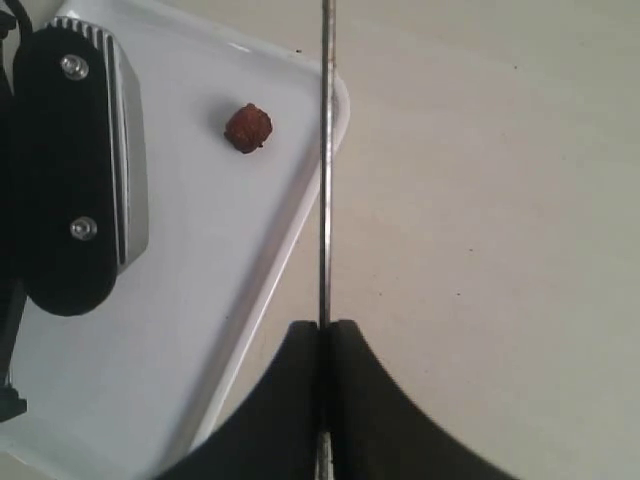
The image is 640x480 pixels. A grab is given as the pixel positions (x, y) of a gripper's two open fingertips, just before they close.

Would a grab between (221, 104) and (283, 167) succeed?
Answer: Yes

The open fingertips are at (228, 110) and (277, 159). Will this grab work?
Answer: Yes

